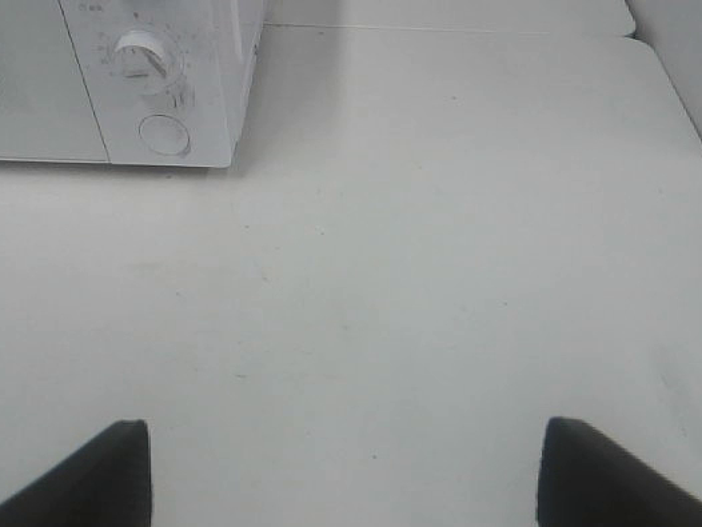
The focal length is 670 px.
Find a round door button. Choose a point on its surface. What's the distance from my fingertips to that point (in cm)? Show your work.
Where the fingertips would meet: pixel (347, 468), depth: about 12.0 cm
Round door button: pixel (164, 134), depth: about 49.1 cm
Forward = object depth - fingertip depth = 49.1 - 12.0 = 37.1 cm
Right of the fingertips: about -13.3 cm
Down from the fingertips: about -15.0 cm
Total distance = sqrt(forward^2 + right^2 + down^2) = sqrt(37.1^2 + (-13.3)^2 + (-15.0)^2) = 42.2 cm
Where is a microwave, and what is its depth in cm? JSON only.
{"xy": [55, 80], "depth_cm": 46.0}
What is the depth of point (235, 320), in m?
0.447
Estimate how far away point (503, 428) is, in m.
0.402
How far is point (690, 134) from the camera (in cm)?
60.0
